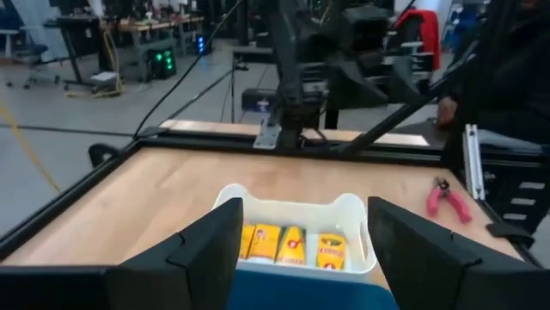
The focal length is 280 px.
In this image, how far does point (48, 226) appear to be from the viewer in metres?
0.431

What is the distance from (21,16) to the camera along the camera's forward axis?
3.674m

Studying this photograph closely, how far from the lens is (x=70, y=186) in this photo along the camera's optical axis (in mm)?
503

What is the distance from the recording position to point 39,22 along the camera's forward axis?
144.28 inches

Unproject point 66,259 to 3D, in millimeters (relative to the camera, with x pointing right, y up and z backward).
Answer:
(-289, -139, -378)

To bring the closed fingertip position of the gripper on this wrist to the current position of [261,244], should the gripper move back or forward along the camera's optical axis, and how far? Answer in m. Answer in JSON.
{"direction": "forward", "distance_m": 0.269}

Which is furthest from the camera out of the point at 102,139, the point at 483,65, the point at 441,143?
the point at 102,139

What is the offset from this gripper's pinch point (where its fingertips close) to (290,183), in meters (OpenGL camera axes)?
(0.017, -0.032, -0.444)

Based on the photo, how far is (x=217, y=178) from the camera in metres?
0.564

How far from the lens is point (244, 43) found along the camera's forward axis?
123.1cm

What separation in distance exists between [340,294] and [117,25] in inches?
186.76

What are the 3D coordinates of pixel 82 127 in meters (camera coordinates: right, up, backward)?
(-1.971, 0.304, -2.796)

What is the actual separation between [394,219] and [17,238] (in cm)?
52.4

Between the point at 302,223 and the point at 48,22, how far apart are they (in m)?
4.674

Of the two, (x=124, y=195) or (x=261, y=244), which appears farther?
(x=124, y=195)

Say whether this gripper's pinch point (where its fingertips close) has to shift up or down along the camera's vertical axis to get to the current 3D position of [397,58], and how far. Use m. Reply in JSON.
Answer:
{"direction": "up", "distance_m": 0.140}

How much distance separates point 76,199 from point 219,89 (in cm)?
362.3

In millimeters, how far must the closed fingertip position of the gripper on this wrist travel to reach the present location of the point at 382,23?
314

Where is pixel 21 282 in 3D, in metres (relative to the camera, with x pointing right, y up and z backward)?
(-0.033, -0.016, -0.036)

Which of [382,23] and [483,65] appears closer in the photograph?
[382,23]

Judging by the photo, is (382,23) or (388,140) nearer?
(382,23)

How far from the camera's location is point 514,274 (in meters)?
0.047

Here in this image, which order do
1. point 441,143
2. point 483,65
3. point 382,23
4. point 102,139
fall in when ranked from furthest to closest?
point 102,139, point 441,143, point 483,65, point 382,23

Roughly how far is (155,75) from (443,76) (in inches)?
183.03

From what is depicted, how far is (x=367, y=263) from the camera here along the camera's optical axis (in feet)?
1.078

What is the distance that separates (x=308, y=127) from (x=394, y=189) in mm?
267

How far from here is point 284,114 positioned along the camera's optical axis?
629 millimetres
